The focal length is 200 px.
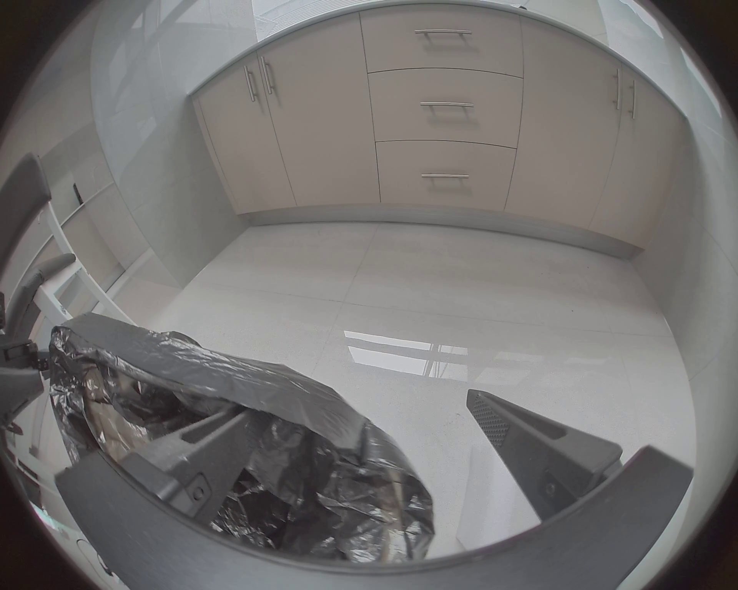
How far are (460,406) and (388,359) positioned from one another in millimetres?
170

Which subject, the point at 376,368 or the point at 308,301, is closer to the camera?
the point at 376,368

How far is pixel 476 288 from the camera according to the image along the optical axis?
511mm

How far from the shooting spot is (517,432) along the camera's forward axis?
5.2 cm

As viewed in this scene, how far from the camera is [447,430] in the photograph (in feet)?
0.97

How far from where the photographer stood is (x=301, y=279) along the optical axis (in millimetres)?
624

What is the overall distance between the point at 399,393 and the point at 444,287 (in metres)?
0.31

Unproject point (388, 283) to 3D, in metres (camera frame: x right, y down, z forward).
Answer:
(0.055, -0.034, 0.565)

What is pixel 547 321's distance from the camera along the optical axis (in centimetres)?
40.3

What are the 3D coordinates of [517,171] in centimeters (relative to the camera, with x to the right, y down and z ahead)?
(46.6, -38.9, 47.4)

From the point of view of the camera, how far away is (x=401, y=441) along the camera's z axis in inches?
11.57

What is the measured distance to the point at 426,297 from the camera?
20.16 inches

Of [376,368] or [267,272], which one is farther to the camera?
[267,272]

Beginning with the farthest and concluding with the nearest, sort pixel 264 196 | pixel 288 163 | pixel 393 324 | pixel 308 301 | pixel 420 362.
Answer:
1. pixel 264 196
2. pixel 288 163
3. pixel 308 301
4. pixel 393 324
5. pixel 420 362

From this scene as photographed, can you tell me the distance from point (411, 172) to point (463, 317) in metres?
0.49

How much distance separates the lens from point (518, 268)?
21.58 inches

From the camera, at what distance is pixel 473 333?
420mm

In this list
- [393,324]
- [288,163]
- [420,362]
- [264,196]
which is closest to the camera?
[420,362]

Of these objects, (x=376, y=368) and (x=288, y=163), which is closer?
(x=376, y=368)

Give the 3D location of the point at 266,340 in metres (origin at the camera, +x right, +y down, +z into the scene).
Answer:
(-0.265, 0.117, 0.471)

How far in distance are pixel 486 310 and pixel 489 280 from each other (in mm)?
120

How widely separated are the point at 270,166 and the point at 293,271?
46.9 cm

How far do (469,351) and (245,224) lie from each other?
119.9 cm
